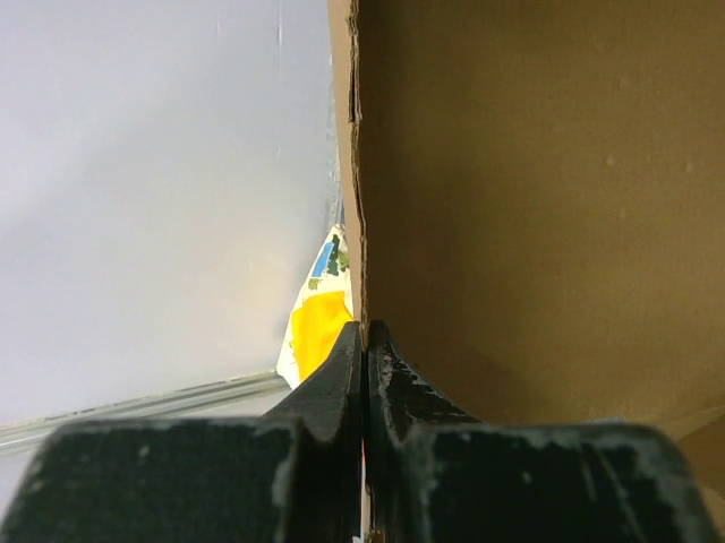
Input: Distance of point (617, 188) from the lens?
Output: ~192 mm.
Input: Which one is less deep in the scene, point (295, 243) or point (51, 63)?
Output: Point (51, 63).
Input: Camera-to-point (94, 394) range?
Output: ~711 mm.
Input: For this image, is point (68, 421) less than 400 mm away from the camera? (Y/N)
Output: N.
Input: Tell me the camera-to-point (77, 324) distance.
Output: ~628 mm.
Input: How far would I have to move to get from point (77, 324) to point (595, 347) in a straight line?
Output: ~674 mm.
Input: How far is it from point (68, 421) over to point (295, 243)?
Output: ~469 mm.
